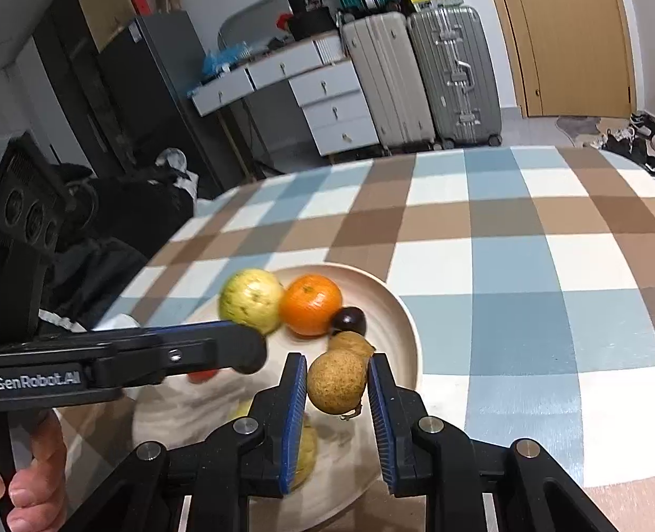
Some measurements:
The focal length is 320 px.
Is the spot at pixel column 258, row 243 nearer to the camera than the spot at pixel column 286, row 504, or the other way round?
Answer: The spot at pixel column 286, row 504 is closest.
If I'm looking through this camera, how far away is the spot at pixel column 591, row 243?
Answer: About 20.2 centimeters from the camera.
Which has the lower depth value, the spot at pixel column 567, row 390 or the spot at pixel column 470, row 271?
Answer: It looks like the spot at pixel column 567, row 390 is nearer.
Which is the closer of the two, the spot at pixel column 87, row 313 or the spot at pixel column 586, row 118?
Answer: The spot at pixel column 87, row 313 is the nearer one.
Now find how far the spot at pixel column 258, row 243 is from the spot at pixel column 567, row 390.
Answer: Straight line: 34.8 centimeters.
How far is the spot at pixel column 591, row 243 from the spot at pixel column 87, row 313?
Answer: Roughly 84.1 centimeters.
